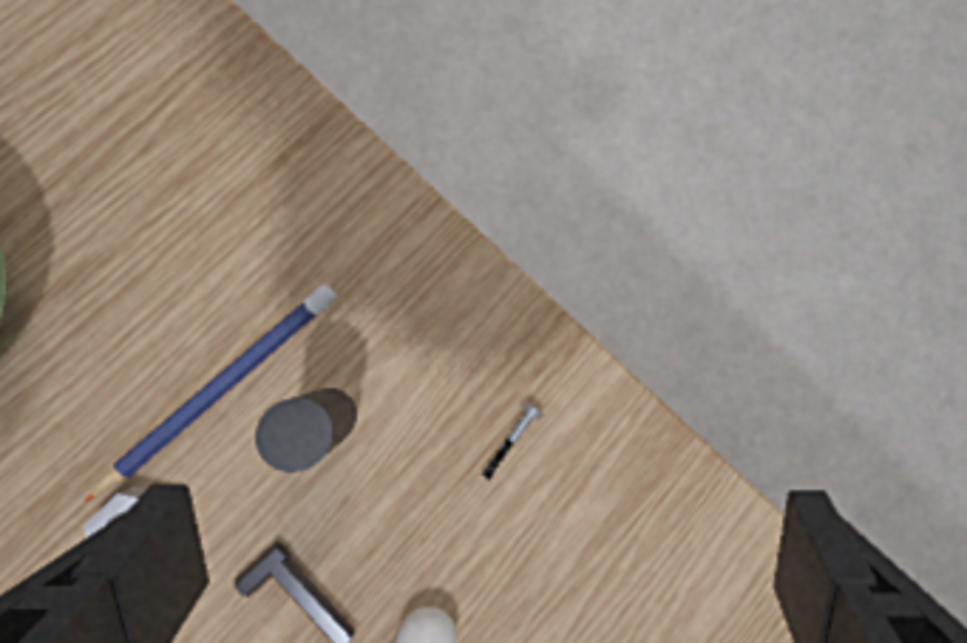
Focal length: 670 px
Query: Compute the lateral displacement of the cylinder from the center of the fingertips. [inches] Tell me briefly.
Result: From here, 2.8 inches to the left.
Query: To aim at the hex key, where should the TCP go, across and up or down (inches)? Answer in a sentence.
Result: Slide 3.5 inches to the left and 5.0 inches down.
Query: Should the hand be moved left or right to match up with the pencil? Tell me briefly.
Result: Left!
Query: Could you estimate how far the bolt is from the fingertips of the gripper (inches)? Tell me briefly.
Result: approx 6.8 inches
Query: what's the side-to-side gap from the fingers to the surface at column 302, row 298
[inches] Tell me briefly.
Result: 3.8 inches to the left.
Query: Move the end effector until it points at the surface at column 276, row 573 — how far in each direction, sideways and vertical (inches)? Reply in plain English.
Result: 3.8 inches to the left and 4.7 inches down in the gripper frame.
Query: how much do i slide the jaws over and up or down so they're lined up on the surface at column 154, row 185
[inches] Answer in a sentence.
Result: 6.0 inches to the left and 0.6 inches up should do it.
